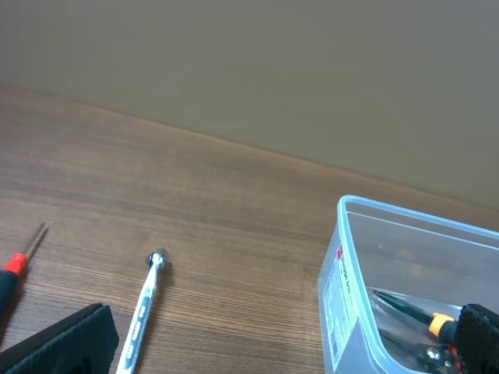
is the container at pixel (410, 253) sitting to the left of the fingers?
A. No
B. Yes
Answer:
A
Which sideways direction, as seen in the image, moves the gripper away from the wrench at pixel (158, 257)?
A. left
B. right
Answer:
B
